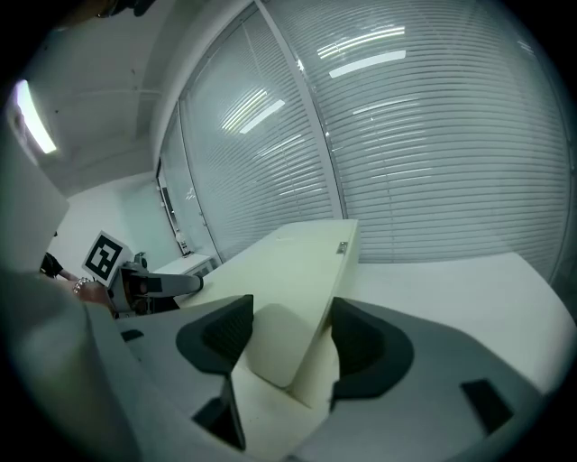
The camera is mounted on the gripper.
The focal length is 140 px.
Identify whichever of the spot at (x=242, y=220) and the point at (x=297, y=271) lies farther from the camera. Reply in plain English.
The spot at (x=242, y=220), by depth.
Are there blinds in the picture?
Yes, there are blinds.
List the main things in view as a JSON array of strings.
["gripper jaws with black tips", "pale flat-sided object", "white surface", "glass panels", "blinds", "black-and-white square marker", "part of a person's arm", "ceiling light"]
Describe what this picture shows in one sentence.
A wide-angle view from a gripper shows its black-tipped jaws around the end of a pale, flat-sided object on a white surface, with glass panels and blinds behind it and another device with a square marker to the left.
